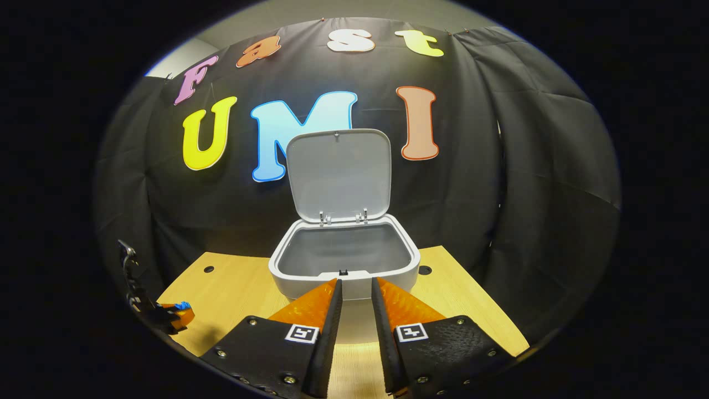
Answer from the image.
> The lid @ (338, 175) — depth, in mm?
I'd say 318 millimeters.
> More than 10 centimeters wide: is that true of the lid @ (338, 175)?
yes
